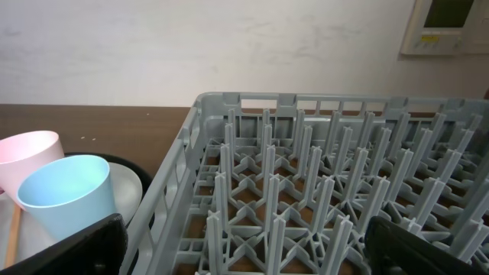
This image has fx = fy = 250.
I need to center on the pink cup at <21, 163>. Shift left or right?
Left.
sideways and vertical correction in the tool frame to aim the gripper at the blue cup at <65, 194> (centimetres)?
Left 19.7 centimetres and down 10.0 centimetres.
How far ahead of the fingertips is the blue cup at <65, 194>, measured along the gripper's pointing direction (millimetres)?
Approximately 147 millimetres.
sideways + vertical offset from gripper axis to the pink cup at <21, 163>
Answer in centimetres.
Left 24.3 centimetres and down 6.7 centimetres.
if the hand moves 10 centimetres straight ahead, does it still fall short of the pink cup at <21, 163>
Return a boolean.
True
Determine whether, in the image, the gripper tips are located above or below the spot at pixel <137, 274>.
Above.
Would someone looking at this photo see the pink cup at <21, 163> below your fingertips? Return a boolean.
False.
